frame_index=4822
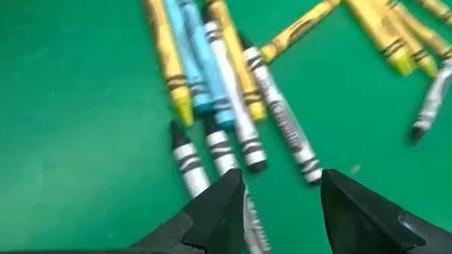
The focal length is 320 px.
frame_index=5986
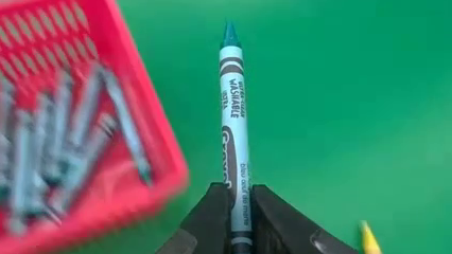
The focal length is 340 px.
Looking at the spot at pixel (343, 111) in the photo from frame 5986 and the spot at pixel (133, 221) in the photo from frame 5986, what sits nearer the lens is the spot at pixel (133, 221) in the photo from frame 5986.
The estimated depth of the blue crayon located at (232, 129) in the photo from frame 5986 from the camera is 10.7 cm.
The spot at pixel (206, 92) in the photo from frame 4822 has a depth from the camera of 15.6 cm.
